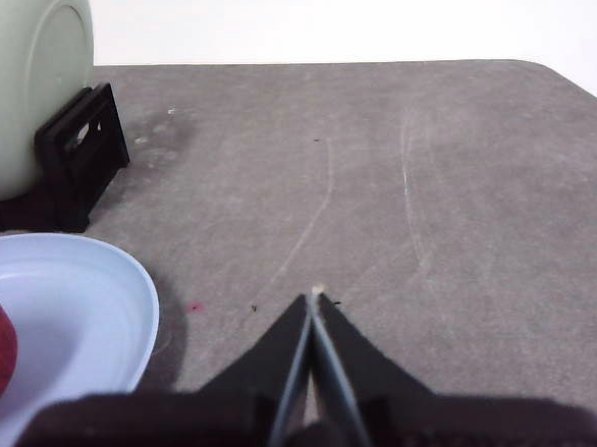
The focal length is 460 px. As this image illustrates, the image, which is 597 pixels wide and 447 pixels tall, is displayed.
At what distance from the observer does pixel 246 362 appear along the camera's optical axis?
0.089m

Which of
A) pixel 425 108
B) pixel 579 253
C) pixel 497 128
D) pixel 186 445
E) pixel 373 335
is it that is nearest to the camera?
pixel 186 445

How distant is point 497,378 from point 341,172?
0.238 m

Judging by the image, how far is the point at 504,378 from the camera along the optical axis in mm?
247

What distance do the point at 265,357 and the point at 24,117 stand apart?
0.294 m

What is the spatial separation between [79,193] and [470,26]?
59.3cm

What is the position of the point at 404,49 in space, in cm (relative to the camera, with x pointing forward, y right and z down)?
(69.6, 16.3, -26.7)

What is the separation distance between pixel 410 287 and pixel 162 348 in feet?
0.522

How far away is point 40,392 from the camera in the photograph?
0.802 ft

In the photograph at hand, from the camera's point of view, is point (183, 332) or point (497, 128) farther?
point (497, 128)

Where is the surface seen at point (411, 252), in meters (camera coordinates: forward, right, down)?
(0.335, 0.083, 0.021)

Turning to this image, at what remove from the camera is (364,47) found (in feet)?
2.280

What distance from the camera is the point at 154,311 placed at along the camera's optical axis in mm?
256

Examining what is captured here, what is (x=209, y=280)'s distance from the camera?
0.314 metres

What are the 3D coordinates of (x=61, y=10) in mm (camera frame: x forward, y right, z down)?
(326, -166, -149)

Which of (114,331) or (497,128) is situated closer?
(114,331)

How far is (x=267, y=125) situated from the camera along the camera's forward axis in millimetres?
524

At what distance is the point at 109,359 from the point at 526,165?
393mm

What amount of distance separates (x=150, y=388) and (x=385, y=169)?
28.5 cm

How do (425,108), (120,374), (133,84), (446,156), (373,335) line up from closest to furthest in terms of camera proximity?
(120,374) → (373,335) → (446,156) → (425,108) → (133,84)

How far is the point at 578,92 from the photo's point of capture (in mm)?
606

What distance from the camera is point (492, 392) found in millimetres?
241

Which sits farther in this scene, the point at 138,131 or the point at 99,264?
the point at 138,131
